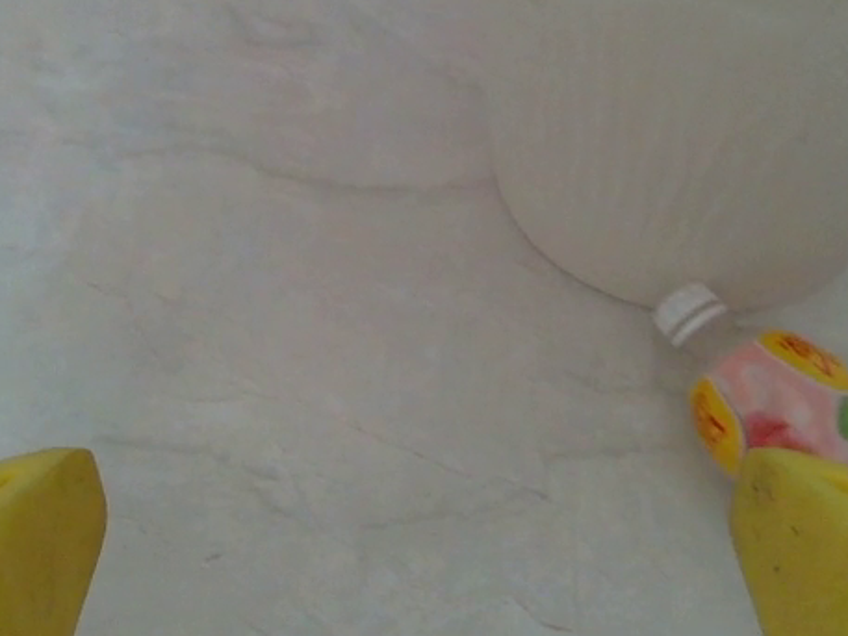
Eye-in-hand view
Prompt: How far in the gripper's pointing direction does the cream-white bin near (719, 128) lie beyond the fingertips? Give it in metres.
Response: 0.177 metres from the fingertips.

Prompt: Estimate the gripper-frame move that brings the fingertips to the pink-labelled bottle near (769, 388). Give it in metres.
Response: Shift 0.145 metres right, 0.121 metres down and 0.165 metres forward.

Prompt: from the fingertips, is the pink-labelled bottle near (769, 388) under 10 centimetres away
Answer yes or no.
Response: no

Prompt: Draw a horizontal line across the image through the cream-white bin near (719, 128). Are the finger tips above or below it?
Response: In the image, the finger tips are below the cream-white bin near (719, 128).

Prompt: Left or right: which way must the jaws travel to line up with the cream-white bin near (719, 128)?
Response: I'm going with right.

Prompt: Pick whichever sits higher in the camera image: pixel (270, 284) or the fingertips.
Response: Pixel (270, 284) is higher in the camera image.

